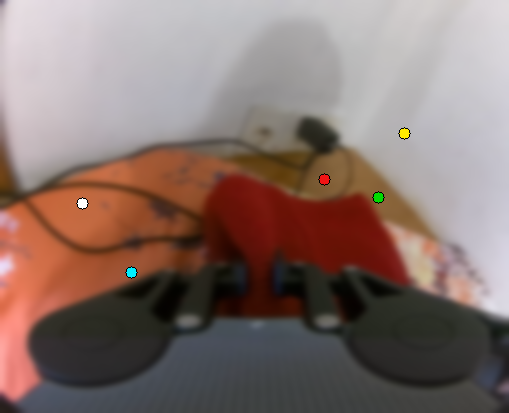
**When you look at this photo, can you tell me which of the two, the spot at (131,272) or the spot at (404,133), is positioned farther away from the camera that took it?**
spot at (404,133)

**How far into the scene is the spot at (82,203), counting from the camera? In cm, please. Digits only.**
19.3

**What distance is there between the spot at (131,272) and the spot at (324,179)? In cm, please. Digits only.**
37.5

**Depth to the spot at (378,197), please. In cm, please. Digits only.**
49.4

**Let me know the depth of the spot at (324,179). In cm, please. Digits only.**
44.8

